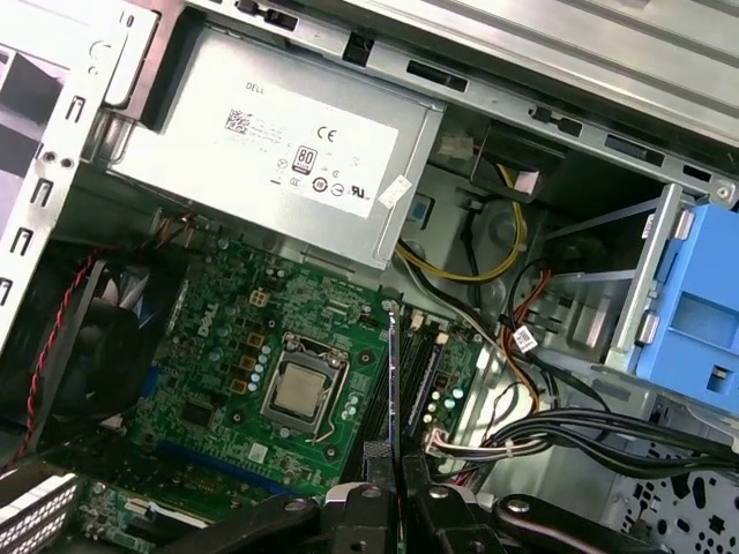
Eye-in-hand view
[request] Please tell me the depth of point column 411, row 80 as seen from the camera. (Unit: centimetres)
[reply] ~19.6 centimetres
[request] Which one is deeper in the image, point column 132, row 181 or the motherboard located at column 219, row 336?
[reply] the motherboard located at column 219, row 336
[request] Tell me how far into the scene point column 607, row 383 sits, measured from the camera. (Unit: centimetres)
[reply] ~29.6 centimetres
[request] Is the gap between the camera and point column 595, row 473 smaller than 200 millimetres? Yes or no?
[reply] no
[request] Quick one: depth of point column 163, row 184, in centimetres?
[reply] ~20.5 centimetres
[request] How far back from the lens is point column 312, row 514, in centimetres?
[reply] ~10.0 centimetres
